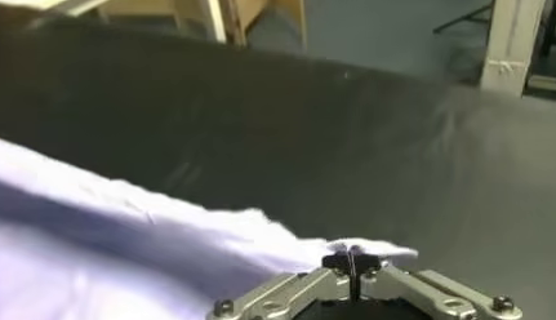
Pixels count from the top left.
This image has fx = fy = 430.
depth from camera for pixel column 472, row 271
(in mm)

295 millimetres

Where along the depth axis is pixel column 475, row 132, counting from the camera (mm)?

404 millimetres

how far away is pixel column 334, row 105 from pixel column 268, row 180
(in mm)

128 millimetres

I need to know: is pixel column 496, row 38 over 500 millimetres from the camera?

yes

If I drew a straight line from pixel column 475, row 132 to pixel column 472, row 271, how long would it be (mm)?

164 millimetres

